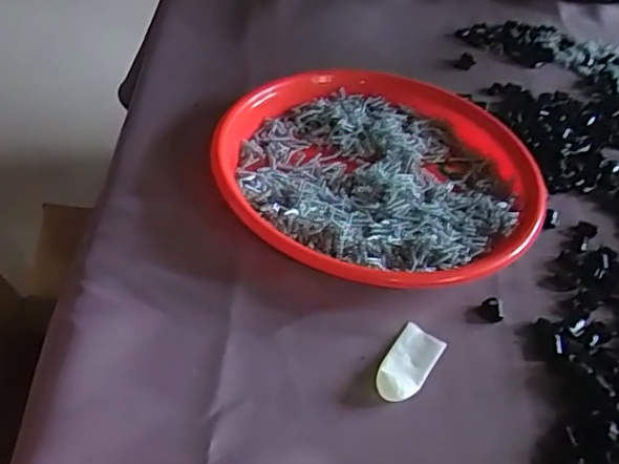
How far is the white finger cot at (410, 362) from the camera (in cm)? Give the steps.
Endpoints: (426, 332), (384, 400)
True span ≈ 4.6 cm
Apparent span = √((426 - 384)² + (400 - 332)²) = 80 px
Focal length ≈ 620 px
Distance from the camera = focal length · true span / apparent span = 620 · 4.6 / 80 = 35.6 cm
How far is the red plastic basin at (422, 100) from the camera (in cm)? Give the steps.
Endpoints: (212, 136), (545, 220)
True span ≈ 25.6 cm
Apparent span = √((545 - 212)² + (220 - 136)²) = 343 px
Distance from the camera = focal length · true span / apparent span = 620 · 25.6 / 343 = 46.3 cm
